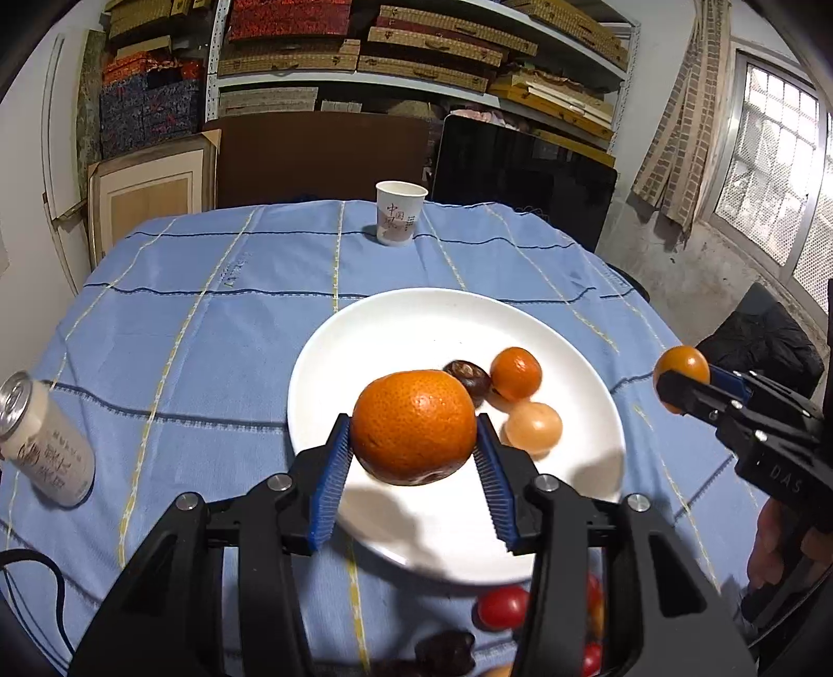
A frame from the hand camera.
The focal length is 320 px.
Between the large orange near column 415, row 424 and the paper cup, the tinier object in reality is the large orange.
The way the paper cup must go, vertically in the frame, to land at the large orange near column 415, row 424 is down.
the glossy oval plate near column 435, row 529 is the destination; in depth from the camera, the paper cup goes closer
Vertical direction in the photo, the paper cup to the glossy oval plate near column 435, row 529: down.
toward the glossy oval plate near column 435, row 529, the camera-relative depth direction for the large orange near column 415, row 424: farther
